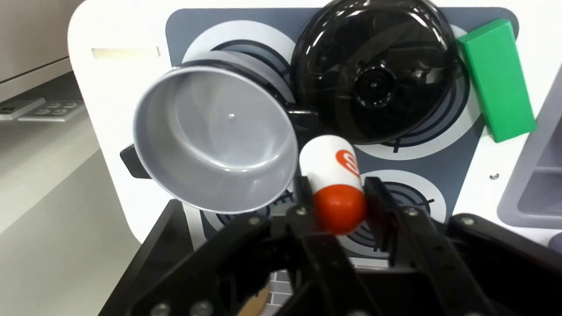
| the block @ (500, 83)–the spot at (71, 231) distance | 0.699 m |
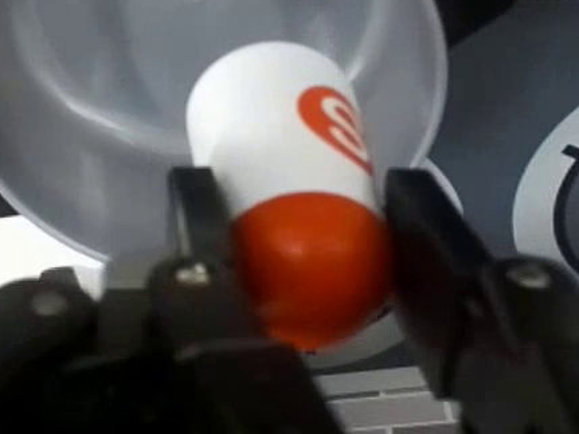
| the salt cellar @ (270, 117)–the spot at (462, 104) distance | 0.164 m |
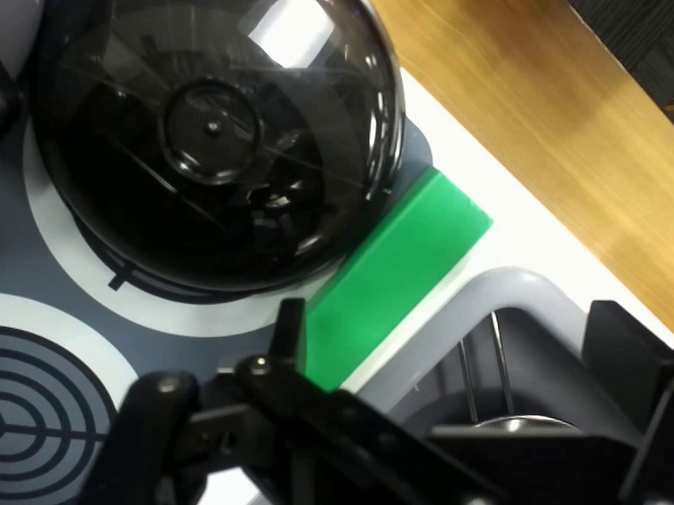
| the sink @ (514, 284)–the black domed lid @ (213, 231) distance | 0.116 m |
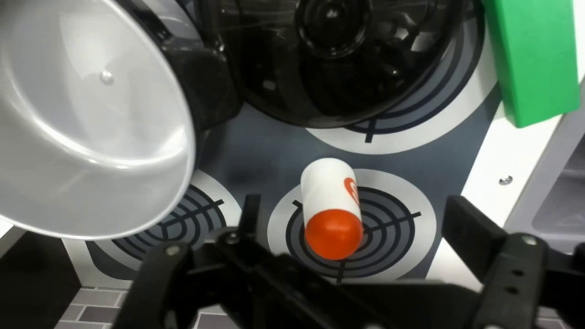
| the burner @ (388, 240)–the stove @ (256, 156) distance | 0.117 m |
